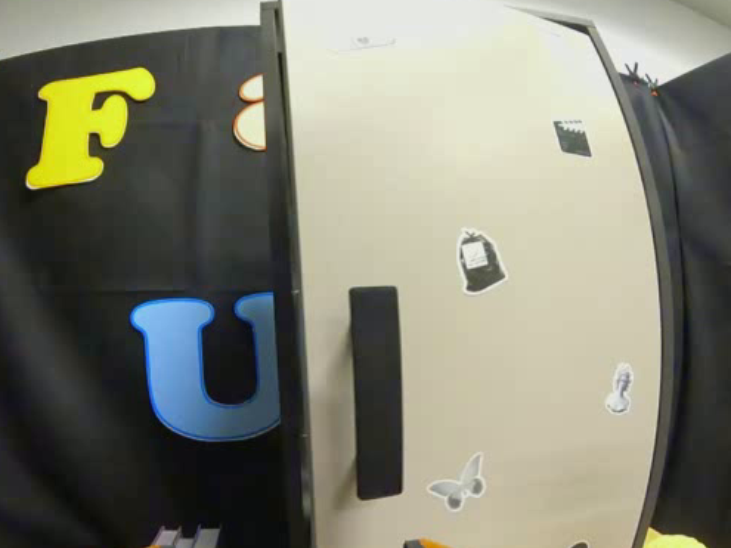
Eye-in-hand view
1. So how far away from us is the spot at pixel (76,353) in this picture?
0.755 m or so.
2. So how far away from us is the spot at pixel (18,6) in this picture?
0.853 m or so.
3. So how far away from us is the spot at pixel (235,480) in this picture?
0.777 m or so.
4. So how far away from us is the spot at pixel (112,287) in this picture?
0.793 m or so.
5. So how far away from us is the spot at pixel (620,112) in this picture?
0.412 m or so.
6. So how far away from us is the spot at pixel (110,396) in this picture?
0.757 m or so.
